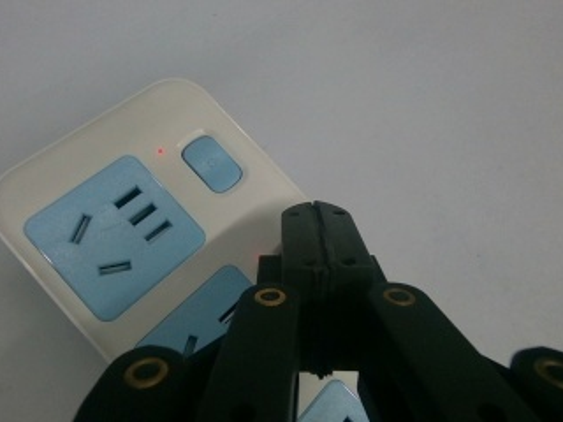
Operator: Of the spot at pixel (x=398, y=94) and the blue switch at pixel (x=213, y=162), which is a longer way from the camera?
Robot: The spot at pixel (x=398, y=94).
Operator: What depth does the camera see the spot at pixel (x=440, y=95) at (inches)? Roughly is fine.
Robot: Roughly 7 in.
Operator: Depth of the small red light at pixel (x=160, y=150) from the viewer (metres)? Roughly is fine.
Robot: Roughly 0.11 m.
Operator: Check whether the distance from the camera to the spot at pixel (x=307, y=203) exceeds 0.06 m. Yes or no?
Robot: Yes.
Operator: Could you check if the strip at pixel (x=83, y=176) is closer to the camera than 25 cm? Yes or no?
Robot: Yes.
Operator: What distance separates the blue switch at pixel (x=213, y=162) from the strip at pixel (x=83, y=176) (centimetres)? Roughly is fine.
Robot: Roughly 4 cm.
